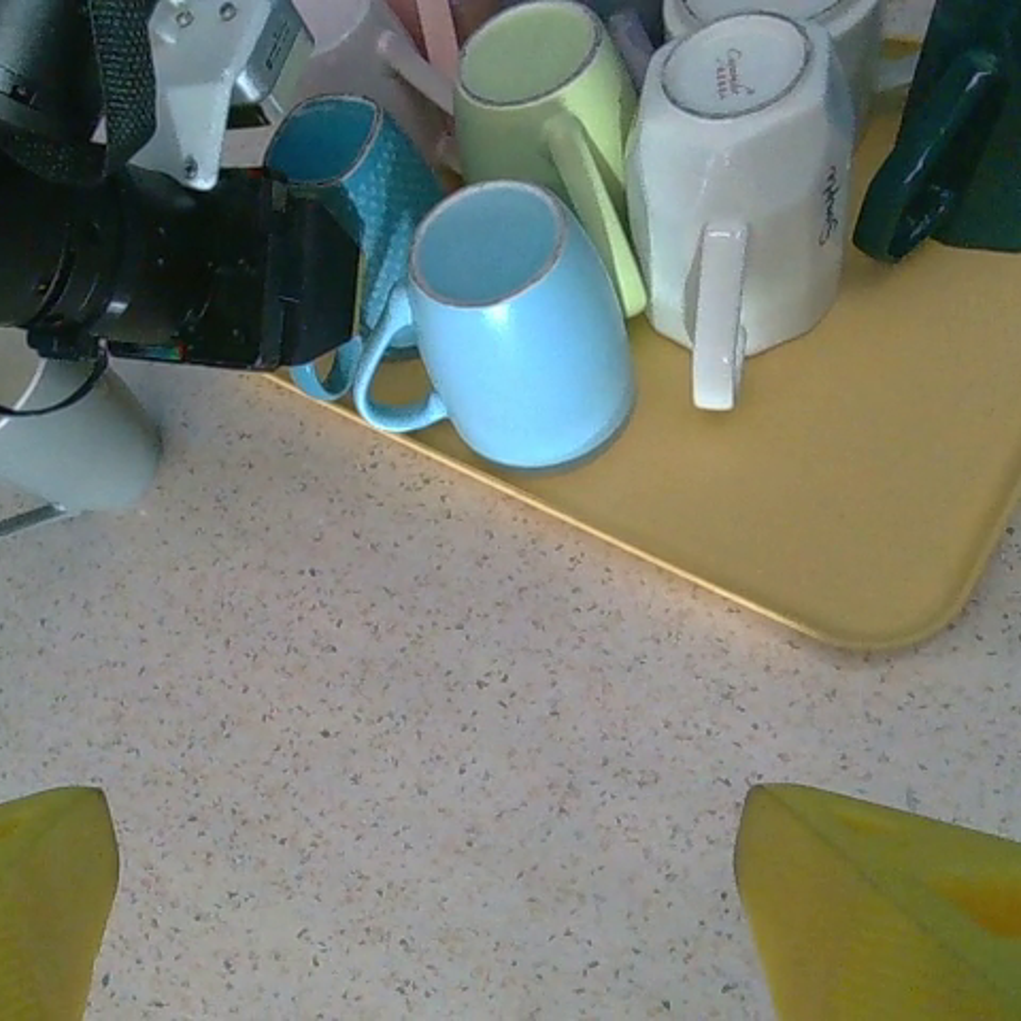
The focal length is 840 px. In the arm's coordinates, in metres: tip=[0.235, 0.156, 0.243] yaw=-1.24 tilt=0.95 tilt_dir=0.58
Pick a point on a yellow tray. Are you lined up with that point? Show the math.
Yellow tray: pixel (841, 505)
Spot straight below the gripper: (642, 885)
Offset right in the picture ≈ 0.091 m
Offset up in the picture ≈ 0.130 m
Picture right, in the arm's axes = (cos(yaw), sin(yaw)) = (cos(-1.24), sin(-1.24)) = (0.325, -0.946)
Picture up, in the arm's axes = (-sin(yaw), cos(yaw)) = (0.946, 0.325)
Move = offset right * picture right + offset up * picture up = 0.091 * (0.325, -0.946) + 0.130 * (0.946, 0.325) = (0.153, -0.044) m
New position = tip + move = (0.235, 0.156) + (0.153, -0.044) = (0.388, 0.112) m
Distance to move = sqrt(0.153^2 + (-0.044)^2) = 0.159 m
Lined up (within 0.02 m)? 0.159 >= 0.02, so no
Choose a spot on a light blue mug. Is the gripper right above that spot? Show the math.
Light blue mug: pixel (509, 309)
Spot straight below the gripper: (642, 885)
Offset right in the picture ≈ -0.010 m
Offset up in the picture ≈ 0.173 m
Picture right, in the arm's axes = (cos(yaw), sin(yaw)) = (cos(-1.24), sin(-1.24)) = (0.325, -0.946)
Picture up, in the arm's axes = (-sin(yaw), cos(yaw)) = (0.946, 0.325)
Move = offset right * picture right + offset up * picture up = -0.010 * (0.325, -0.946) + 0.173 * (0.946, 0.325) = (0.160, 0.066) m
New position = tip + move = (0.235, 0.156) + (0.160, 0.066) = (0.395, 0.222) m
Distance to move = sqrt(0.160^2 + 0.066^2) = 0.173 m
Lined up (within 0.02 m)? 0.173 >= 0.02, so no
